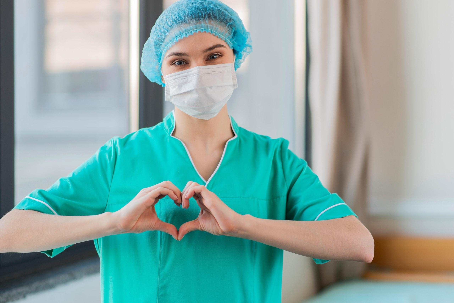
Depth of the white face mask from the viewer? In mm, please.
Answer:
938
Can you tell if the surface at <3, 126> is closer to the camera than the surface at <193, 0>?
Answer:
no
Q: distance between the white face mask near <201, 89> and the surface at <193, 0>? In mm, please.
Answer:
175
